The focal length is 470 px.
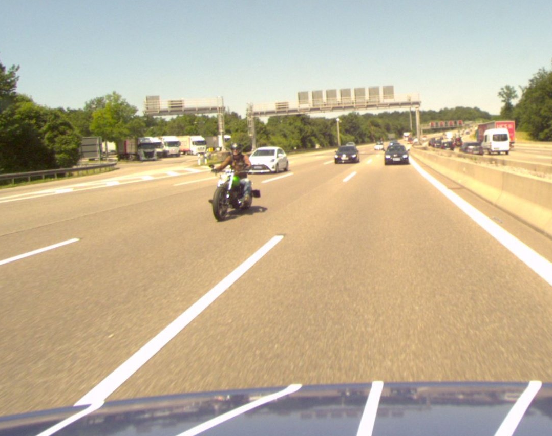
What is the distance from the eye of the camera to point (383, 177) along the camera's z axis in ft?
69.5

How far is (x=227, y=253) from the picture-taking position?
784 cm

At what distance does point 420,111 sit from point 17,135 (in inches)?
1677

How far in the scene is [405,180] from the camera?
1925 cm

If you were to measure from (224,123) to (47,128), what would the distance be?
57.1 ft

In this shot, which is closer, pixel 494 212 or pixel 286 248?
pixel 286 248

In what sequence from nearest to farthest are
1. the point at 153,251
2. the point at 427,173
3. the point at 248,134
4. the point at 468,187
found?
the point at 153,251, the point at 468,187, the point at 427,173, the point at 248,134

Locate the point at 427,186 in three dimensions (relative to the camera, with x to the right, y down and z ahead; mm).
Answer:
(5661, -1115, 16393)

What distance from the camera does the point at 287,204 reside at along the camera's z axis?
43.7ft

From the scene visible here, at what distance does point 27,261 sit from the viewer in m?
8.34

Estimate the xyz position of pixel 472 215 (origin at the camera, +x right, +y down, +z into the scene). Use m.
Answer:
(4.39, -0.02, 9.71)

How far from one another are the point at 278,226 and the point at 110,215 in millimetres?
5261

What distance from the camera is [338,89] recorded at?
60.6m

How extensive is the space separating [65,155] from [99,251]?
42357mm

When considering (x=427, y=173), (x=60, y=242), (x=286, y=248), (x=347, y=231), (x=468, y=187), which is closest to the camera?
(x=286, y=248)

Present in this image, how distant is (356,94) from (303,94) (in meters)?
7.21

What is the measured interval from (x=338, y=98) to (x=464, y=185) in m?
49.1

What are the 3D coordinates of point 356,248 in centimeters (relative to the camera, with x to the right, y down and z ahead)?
(136, 48, 750)

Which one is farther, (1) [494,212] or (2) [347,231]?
(1) [494,212]

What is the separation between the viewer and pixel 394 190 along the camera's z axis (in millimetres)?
15389

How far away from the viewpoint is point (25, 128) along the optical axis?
45345 millimetres

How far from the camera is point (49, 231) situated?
11.1 metres

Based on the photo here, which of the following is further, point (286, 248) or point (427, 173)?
point (427, 173)
